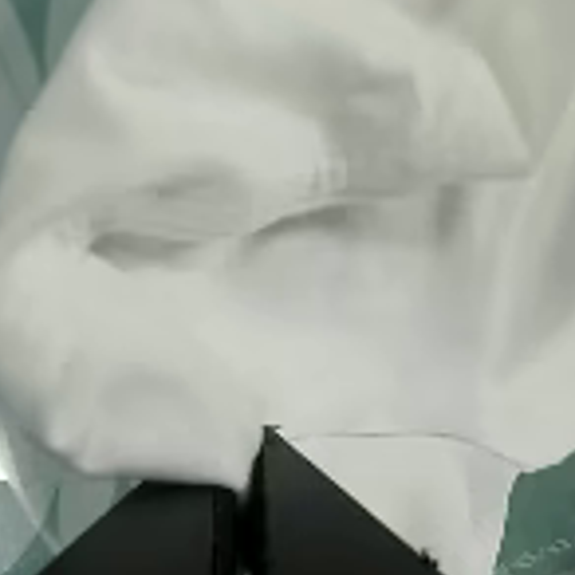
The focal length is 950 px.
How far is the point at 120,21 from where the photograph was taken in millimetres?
152

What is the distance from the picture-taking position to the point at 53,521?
19.1 cm

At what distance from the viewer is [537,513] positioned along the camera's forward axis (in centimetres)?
38.1

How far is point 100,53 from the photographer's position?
0.495 feet

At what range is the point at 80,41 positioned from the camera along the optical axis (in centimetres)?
15.1

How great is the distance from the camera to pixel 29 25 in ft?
0.48

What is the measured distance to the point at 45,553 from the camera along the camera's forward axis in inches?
7.57

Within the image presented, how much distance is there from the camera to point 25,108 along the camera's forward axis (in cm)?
15.1

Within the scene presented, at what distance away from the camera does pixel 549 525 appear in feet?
1.30
